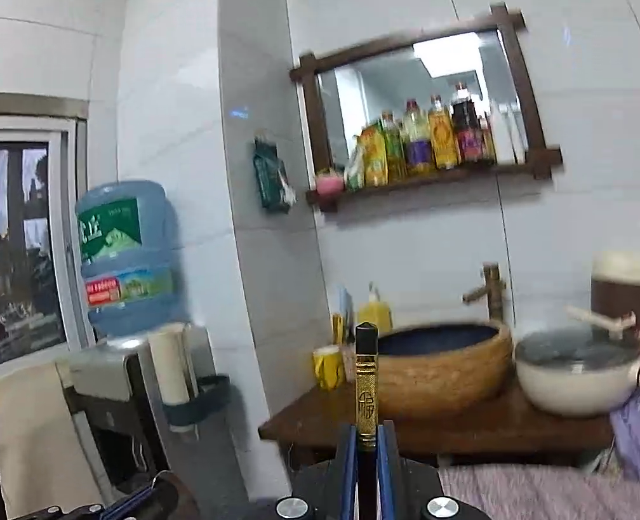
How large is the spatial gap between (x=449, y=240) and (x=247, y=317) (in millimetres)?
606

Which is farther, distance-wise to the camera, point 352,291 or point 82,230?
point 352,291

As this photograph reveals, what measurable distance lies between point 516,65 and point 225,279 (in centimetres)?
100.2

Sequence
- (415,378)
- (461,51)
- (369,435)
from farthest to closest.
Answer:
(461,51) > (415,378) > (369,435)

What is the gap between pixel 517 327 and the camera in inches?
39.52

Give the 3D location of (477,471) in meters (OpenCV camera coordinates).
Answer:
(0.238, 0.319, 0.498)

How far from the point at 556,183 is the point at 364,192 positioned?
55.3 cm

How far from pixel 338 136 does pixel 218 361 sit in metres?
0.793

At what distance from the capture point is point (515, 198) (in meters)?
0.993

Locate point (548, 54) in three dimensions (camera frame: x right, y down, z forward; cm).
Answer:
(63.9, -65.7, 90.5)

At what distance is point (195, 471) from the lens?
0.862 m

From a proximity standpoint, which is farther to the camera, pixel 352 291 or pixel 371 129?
pixel 352 291

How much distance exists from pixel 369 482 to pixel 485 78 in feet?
3.951

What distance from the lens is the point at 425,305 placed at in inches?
44.57

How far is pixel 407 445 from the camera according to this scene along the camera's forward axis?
674 millimetres

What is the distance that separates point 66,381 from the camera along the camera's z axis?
898 mm

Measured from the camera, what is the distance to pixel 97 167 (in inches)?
44.01

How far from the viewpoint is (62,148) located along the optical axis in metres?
1.016

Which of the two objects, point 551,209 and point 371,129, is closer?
point 551,209

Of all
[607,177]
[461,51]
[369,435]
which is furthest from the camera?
[461,51]

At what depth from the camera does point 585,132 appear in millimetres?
881

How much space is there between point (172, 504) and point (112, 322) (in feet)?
2.760

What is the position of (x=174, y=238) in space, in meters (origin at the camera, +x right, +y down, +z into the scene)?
(-0.407, -0.072, 1.043)
